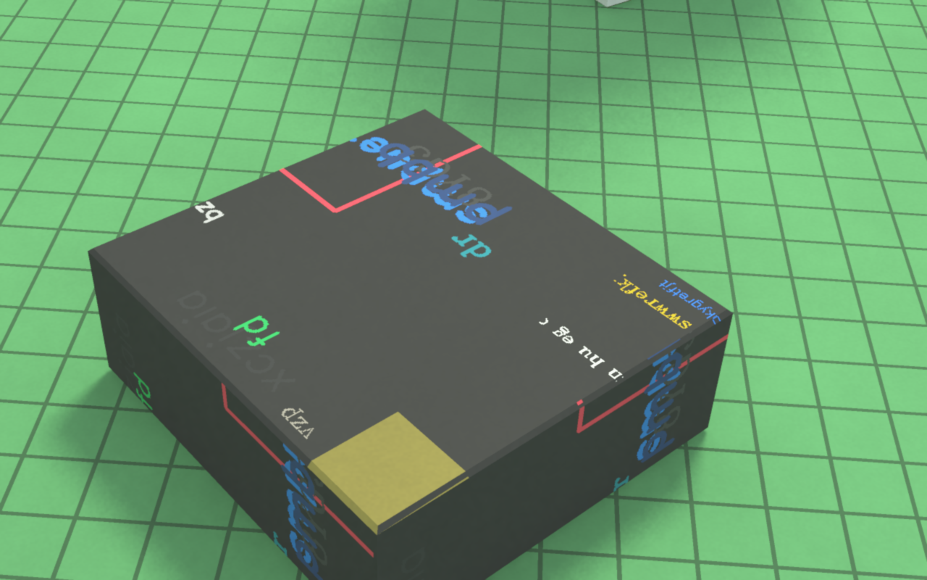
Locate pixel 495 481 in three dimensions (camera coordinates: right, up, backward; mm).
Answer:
(5, -30, -203)

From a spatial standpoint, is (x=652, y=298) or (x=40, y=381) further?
(x=40, y=381)

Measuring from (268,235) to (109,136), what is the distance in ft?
0.313

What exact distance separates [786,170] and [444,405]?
143 millimetres

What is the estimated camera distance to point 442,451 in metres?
0.200

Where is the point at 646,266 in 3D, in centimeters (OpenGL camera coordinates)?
(3.3, 0.4, -23.7)

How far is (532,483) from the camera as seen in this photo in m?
0.211

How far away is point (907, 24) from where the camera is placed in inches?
14.81

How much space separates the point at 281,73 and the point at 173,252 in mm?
118

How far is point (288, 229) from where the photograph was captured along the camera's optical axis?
0.241 metres

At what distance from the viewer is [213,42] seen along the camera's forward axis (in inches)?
13.91

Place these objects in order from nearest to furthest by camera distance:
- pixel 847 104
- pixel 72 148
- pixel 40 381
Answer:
pixel 40 381 < pixel 72 148 < pixel 847 104

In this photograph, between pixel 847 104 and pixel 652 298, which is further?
pixel 847 104

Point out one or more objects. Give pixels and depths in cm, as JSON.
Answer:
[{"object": "box", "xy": [407, 354], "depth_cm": 21.6}]

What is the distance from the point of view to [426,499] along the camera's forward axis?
193 mm

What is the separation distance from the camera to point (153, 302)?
224 mm

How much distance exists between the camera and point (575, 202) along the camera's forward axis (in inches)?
11.91

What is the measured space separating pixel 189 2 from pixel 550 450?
0.213m
